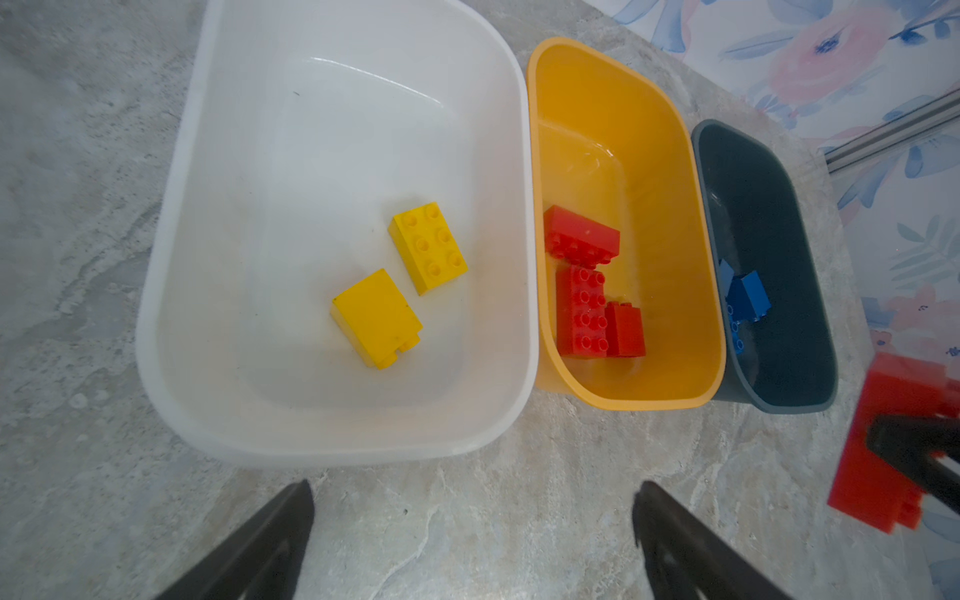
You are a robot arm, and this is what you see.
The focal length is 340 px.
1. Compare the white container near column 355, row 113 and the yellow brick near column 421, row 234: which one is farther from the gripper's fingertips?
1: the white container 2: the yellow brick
1: the white container
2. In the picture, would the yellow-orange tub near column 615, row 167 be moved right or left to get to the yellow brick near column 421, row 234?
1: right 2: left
2: left
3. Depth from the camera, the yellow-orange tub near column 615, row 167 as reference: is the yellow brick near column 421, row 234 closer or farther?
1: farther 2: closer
2: closer
